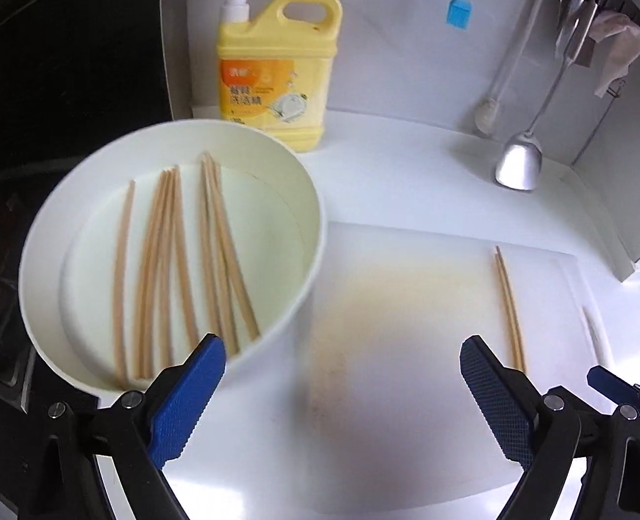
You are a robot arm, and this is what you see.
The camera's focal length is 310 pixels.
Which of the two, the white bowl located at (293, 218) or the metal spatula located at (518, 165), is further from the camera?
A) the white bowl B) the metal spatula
B
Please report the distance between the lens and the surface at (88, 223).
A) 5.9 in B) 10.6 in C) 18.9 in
B
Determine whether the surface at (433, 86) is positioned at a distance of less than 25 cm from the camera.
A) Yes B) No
B
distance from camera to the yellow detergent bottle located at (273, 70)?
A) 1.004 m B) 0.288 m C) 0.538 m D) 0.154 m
B
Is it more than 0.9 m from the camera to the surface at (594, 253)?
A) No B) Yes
A
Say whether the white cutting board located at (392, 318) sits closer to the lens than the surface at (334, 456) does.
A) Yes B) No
B
